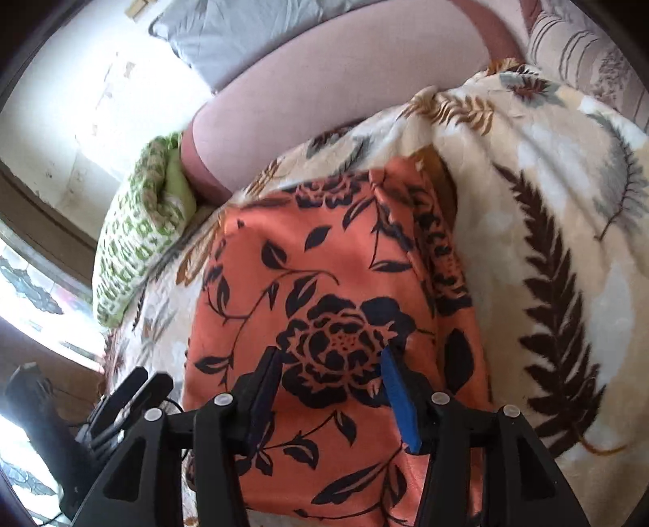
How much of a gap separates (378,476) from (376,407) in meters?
0.035

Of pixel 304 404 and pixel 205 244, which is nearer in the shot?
pixel 304 404

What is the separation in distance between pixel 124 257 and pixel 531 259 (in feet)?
2.253

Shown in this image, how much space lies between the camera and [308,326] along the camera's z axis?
135 millimetres

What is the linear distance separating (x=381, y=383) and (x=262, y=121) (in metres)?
0.469

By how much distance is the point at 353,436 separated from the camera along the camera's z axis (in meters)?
0.102

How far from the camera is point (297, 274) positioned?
0.521 feet

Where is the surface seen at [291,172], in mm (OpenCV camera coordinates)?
(-60, -178, 360)

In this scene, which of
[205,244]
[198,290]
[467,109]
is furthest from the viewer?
[205,244]

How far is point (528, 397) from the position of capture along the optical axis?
0.314 feet

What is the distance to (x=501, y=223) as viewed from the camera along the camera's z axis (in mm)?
151

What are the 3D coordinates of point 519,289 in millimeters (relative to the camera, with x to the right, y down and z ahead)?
(125, 2, 128)

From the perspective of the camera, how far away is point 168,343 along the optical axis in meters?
0.333

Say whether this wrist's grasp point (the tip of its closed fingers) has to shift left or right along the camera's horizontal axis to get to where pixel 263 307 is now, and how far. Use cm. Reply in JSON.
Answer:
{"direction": "left", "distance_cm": 4.4}

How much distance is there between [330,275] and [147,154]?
67.4 cm

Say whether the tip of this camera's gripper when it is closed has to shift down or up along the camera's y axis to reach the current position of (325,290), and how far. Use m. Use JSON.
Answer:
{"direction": "up", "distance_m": 0.034}

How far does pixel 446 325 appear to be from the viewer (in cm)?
11.7

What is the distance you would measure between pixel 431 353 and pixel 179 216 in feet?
1.677

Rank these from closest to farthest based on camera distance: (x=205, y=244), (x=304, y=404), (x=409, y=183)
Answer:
(x=304, y=404)
(x=409, y=183)
(x=205, y=244)

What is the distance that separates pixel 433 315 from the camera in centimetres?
11.3

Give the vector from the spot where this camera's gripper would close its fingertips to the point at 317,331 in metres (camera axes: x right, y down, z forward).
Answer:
(-0.007, -0.012, 0.002)

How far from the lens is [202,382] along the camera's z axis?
14.9 centimetres

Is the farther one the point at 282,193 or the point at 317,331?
the point at 282,193

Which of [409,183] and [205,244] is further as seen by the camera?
[205,244]

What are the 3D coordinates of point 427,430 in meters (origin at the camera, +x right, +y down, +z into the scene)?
(0.031, 0.045, 0.064)

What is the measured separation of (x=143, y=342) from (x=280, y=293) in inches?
17.03

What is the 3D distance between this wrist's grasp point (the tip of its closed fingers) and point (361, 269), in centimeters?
4.9
